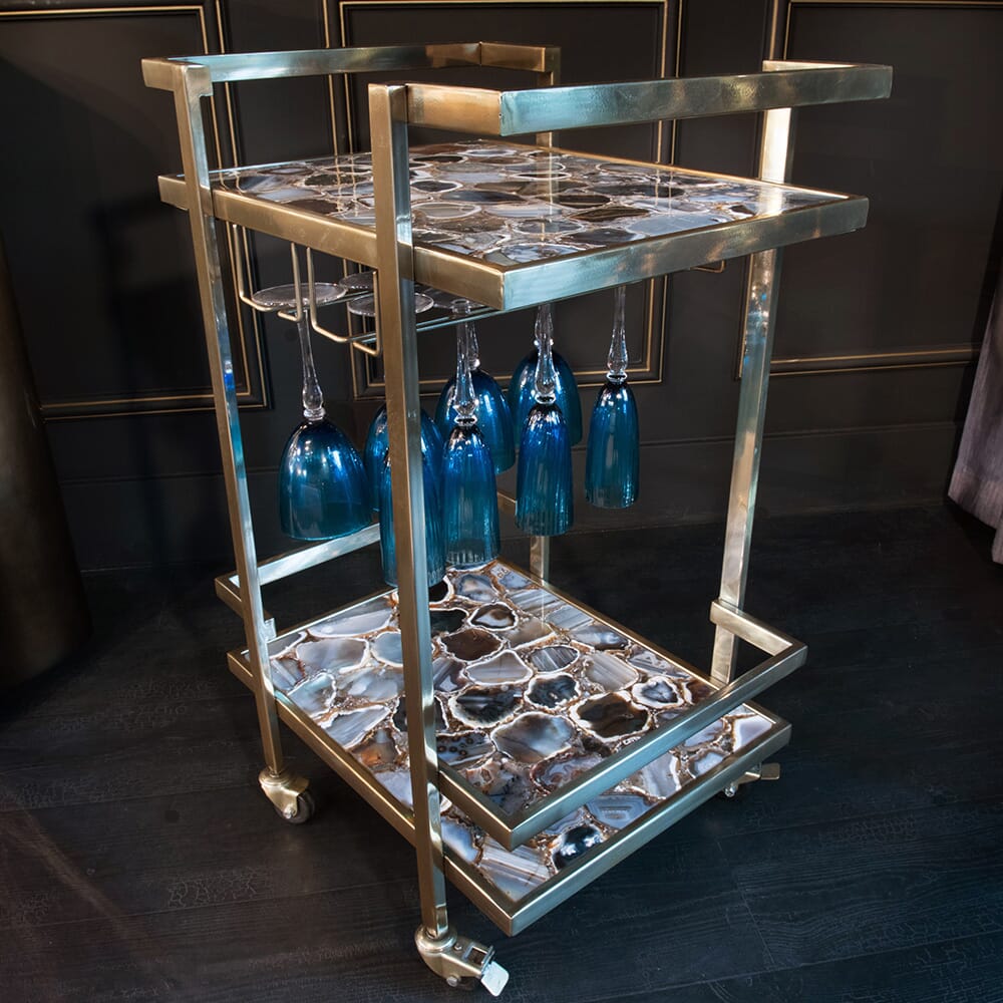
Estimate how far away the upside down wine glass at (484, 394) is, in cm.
126.0
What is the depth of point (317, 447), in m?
1.113
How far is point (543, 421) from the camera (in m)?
1.117
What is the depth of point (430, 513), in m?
1.034
